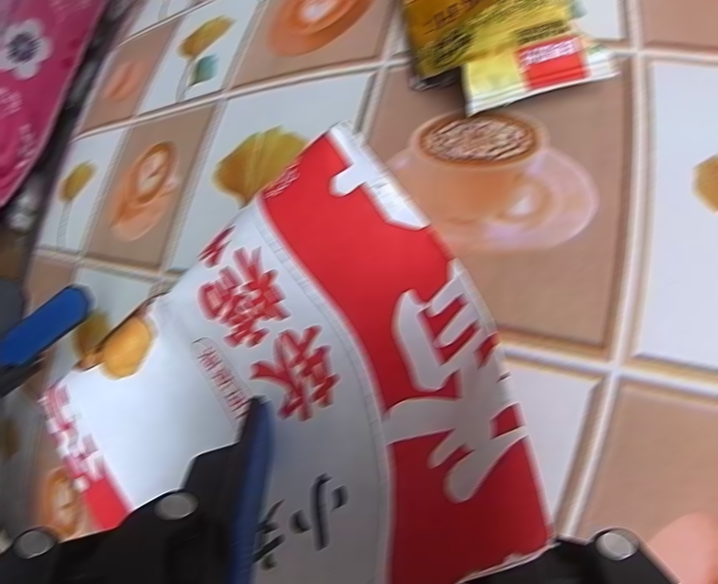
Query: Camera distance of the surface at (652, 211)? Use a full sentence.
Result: The picture puts the surface at (652, 211) at a depth of 5.6 inches.
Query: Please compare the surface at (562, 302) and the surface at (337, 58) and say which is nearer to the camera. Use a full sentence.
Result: From the camera's viewpoint, the closer of the surface at (562, 302) and the surface at (337, 58) is the surface at (562, 302).
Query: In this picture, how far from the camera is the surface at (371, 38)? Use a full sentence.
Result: The distance between the lens and the surface at (371, 38) is 9.0 inches.
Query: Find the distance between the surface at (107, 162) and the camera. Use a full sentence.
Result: The surface at (107, 162) sits 14.0 inches from the camera.
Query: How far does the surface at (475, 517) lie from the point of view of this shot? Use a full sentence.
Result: The camera sees the surface at (475, 517) at a depth of 3.0 inches.
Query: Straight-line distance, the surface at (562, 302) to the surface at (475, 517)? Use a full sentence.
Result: In the real scene, the surface at (562, 302) and the surface at (475, 517) are separated by 3.8 inches, point to point.
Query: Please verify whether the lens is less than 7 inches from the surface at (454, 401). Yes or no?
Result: Yes
